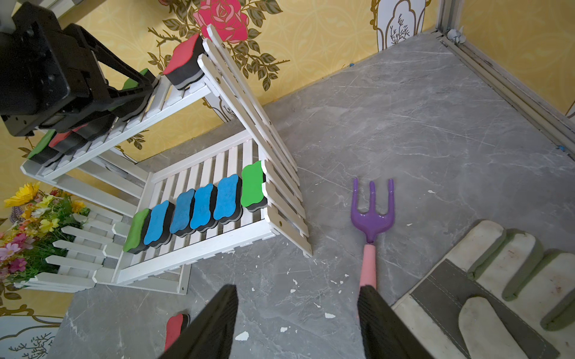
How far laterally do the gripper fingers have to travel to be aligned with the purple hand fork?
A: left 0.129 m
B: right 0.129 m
B
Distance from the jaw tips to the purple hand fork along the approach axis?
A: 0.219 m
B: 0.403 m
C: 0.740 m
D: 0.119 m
A
